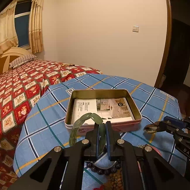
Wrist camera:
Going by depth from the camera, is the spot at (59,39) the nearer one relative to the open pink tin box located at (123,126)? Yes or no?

no

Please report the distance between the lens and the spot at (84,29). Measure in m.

~1.374 meters

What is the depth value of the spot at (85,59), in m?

~1.713 meters

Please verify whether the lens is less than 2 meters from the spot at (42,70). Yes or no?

yes

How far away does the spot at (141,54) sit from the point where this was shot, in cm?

~106.0 centimeters

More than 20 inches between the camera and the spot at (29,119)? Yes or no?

no

